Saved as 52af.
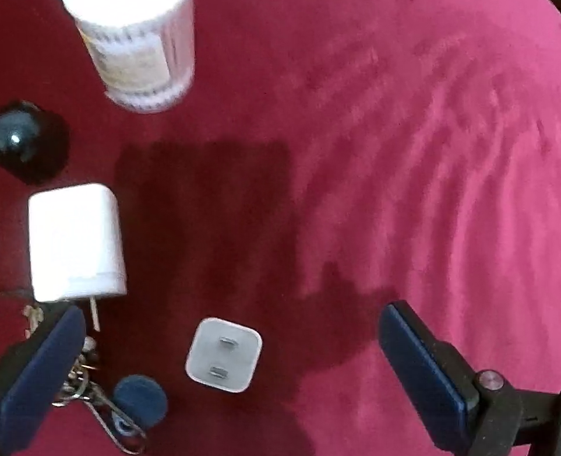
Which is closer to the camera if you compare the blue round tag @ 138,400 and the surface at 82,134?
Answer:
The blue round tag @ 138,400
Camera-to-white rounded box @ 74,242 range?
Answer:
About 13.8 cm
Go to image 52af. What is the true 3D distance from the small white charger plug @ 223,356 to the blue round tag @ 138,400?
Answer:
About 5.2 cm
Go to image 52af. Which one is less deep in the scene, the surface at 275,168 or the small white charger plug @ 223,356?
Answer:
The small white charger plug @ 223,356
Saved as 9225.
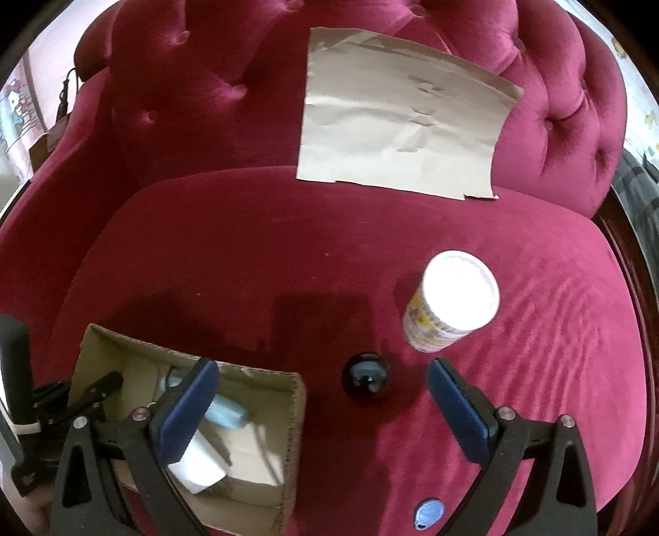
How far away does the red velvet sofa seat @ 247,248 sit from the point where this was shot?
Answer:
About 28.0 cm
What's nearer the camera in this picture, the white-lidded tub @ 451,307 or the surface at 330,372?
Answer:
The white-lidded tub @ 451,307
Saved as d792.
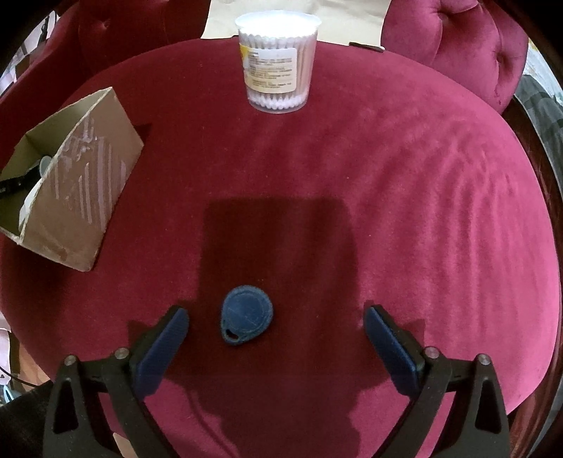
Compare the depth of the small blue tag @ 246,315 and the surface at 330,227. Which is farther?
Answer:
The surface at 330,227
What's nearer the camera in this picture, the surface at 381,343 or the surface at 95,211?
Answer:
The surface at 381,343
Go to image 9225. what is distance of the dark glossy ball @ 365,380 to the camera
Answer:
About 17.2 cm
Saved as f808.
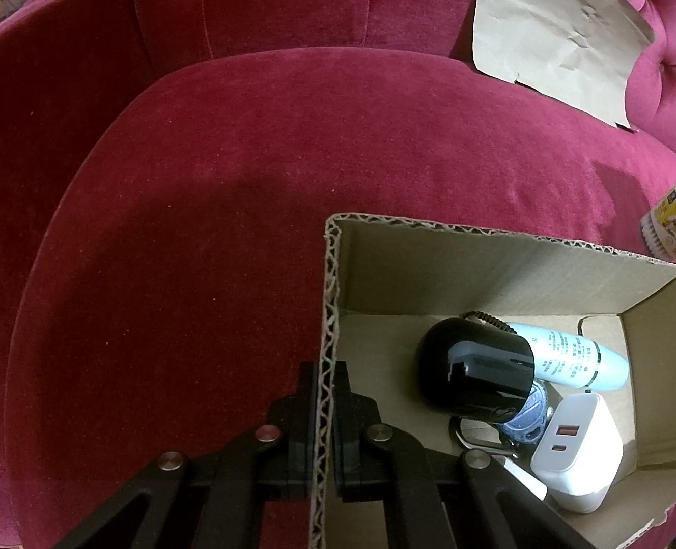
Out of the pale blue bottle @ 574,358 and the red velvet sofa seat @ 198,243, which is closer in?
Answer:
The pale blue bottle
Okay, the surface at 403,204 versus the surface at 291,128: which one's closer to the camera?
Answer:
The surface at 403,204
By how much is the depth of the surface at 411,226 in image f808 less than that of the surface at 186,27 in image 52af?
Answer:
5.5 cm
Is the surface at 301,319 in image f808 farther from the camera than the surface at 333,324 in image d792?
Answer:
Yes
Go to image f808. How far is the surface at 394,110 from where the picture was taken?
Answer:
About 22.0 cm
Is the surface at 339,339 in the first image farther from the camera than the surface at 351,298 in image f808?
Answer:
Yes
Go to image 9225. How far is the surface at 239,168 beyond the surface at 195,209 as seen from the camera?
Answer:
About 6.1 cm
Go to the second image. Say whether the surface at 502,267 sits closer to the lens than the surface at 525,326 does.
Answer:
No
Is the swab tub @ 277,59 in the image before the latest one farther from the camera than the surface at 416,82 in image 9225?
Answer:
No
